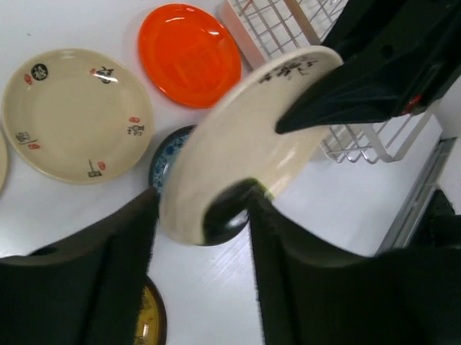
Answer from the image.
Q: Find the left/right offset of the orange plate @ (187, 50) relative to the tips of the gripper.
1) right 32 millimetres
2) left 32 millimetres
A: 2
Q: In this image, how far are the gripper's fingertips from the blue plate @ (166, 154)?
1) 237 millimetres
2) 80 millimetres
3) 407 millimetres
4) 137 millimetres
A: 1
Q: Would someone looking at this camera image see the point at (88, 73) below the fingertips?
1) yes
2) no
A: 2
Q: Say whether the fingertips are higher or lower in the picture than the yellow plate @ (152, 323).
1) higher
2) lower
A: 1
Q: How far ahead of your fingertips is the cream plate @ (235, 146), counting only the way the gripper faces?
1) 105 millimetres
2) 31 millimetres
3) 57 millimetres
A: 2
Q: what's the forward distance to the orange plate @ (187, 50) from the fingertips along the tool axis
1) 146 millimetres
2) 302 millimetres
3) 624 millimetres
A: 2
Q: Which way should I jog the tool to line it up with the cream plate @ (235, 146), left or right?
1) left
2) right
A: 2
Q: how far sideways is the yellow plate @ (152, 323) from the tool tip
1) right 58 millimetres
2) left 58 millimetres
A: 2
